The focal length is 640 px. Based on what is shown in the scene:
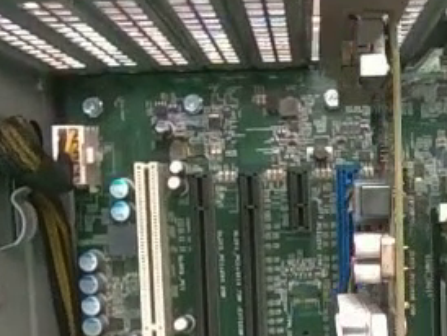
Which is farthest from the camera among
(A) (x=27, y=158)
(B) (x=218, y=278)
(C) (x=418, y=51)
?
(B) (x=218, y=278)

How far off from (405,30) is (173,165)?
107mm

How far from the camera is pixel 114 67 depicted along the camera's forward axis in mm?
276

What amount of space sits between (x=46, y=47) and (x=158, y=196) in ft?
0.225

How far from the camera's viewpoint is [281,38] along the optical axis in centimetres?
22.8

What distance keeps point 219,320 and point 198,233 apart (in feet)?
0.125

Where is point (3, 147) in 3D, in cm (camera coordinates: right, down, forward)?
(-6.8, -0.6, 21.7)

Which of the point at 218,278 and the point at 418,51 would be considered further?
the point at 218,278

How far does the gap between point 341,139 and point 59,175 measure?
0.113 m

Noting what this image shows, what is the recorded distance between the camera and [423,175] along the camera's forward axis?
0.265m

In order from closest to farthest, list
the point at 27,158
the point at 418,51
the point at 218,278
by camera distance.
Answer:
the point at 27,158
the point at 418,51
the point at 218,278

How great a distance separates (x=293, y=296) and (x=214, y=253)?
0.124 feet

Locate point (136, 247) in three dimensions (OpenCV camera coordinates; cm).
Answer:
(-3.6, 3.3, 27.5)

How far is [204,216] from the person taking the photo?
0.273 m

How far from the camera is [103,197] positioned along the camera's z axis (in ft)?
0.927

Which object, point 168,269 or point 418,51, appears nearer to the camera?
point 418,51

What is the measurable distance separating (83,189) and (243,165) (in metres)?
0.068

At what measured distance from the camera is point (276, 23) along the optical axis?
0.210 m

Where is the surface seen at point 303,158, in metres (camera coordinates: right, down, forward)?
(0.034, -0.004, 0.273)

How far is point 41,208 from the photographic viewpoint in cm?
25.9

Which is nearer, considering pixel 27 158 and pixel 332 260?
pixel 27 158

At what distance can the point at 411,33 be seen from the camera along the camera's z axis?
0.223 metres

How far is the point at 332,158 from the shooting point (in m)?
0.271
